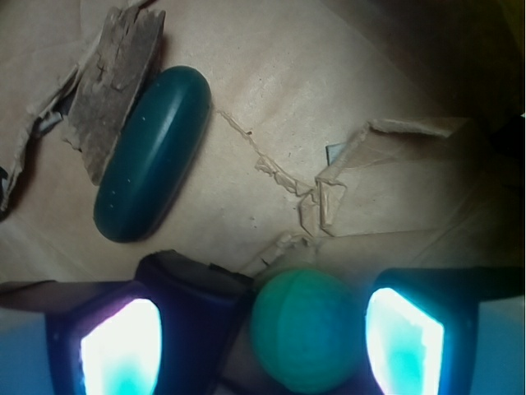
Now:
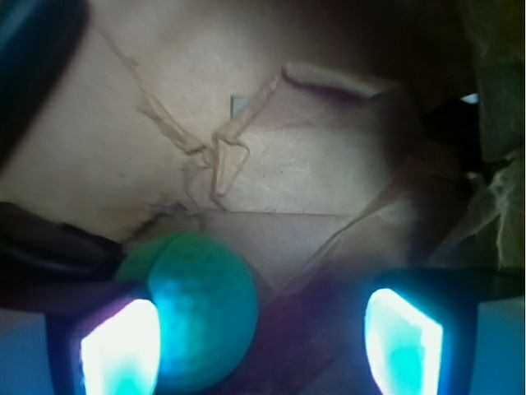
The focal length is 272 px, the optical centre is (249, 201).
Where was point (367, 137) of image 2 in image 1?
[443, 162]
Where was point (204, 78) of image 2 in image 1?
[303, 136]
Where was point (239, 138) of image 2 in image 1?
[337, 179]
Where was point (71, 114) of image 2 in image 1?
[209, 178]
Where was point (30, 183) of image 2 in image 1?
[185, 232]
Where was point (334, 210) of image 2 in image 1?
[422, 226]
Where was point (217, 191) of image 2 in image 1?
[326, 222]
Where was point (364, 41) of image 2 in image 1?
[428, 81]
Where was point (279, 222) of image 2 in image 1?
[376, 241]
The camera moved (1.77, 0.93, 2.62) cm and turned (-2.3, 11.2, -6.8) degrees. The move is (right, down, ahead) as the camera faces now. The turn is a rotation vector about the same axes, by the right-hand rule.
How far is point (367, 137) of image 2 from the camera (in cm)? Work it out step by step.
Match in image 1: (443, 162)
Lens distortion: too large to triangulate
Depth ≈ 9.0 cm
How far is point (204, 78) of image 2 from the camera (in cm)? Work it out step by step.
Match in image 1: (303, 136)
Lens distortion: small
Without the rotation = (303, 136) rotated by (2.3, -11.2, 6.8) degrees = (257, 130)
Shift in x = 257 − 204 = 53 px
Pixels from centre = 257 − 249 = 8 px
Depth = (focal length × move right − pixels from centre × move ahead) ÷ shift = (272 × 1.77 − 8 × 2.62) ÷ 53 = (481.44 − 20.96) ÷ 53 = 460.48 ÷ 53 = 8.7 cm
